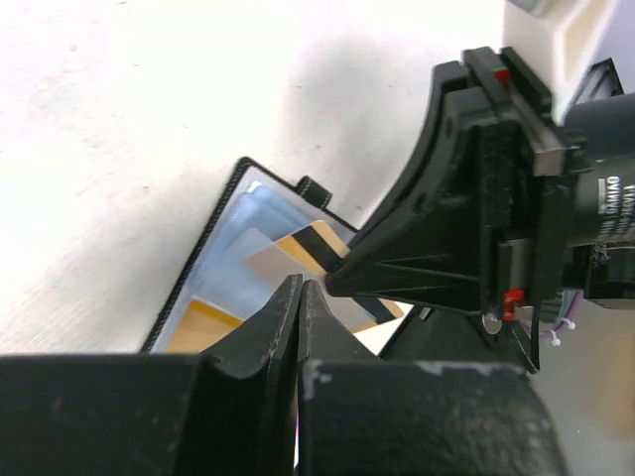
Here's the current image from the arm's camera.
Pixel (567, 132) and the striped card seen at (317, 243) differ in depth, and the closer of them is pixel (567, 132).
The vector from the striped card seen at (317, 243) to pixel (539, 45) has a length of 11.9cm.
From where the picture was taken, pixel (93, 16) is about 19.9cm away.
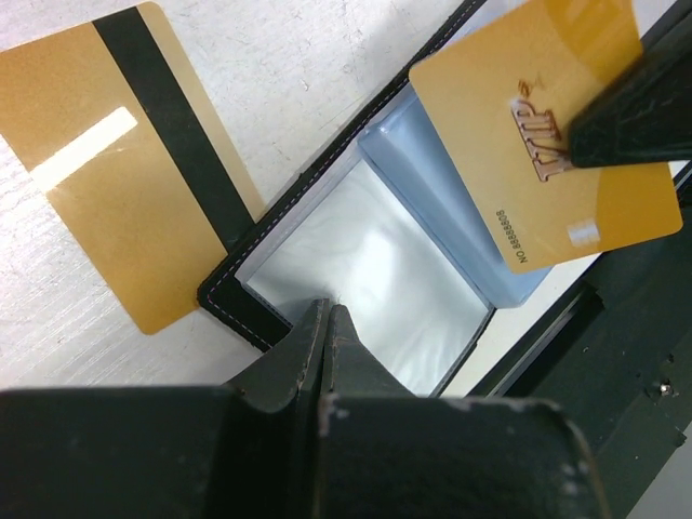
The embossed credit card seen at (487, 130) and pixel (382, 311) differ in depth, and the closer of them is the embossed credit card seen at (487, 130).
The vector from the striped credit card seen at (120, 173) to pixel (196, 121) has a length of 2.7cm.
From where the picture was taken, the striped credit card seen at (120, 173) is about 12.4cm away.
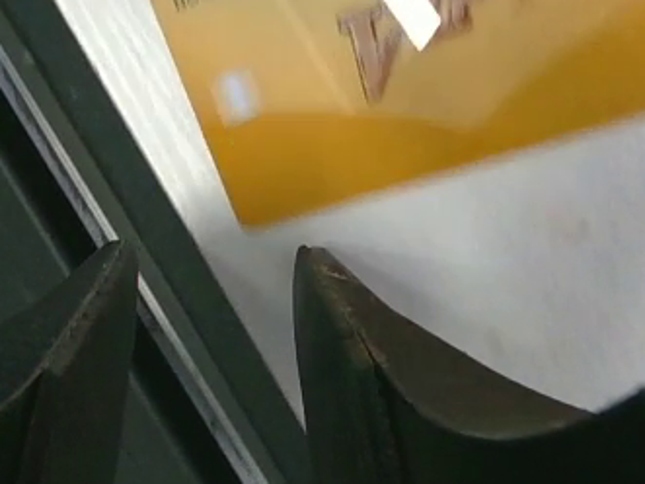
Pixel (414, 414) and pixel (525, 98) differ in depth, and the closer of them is pixel (414, 414).
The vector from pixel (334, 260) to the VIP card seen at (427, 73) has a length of 3.6cm.
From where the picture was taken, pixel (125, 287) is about 13.3cm away.
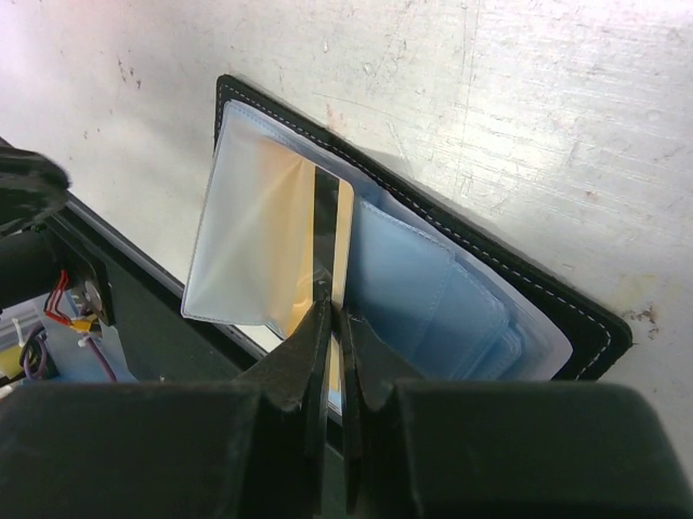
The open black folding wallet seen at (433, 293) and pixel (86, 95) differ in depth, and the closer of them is the open black folding wallet seen at (433, 293).
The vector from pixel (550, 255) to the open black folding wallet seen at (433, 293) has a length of 3.2cm.
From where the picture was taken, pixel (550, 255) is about 10.6cm away.
